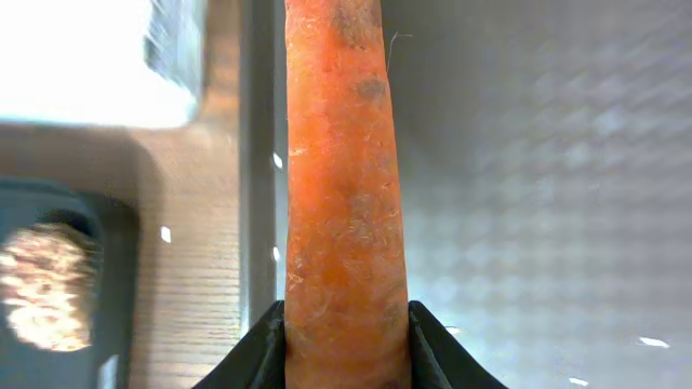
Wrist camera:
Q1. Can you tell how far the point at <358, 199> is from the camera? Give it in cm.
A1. Its depth is about 8.5 centimetres.

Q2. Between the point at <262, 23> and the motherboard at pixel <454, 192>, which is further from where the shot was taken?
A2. I'd need a view that shows the motherboard, and this one doesn't.

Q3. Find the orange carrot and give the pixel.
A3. <344, 184>

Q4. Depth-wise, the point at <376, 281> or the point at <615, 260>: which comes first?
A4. Going with the point at <376, 281>.

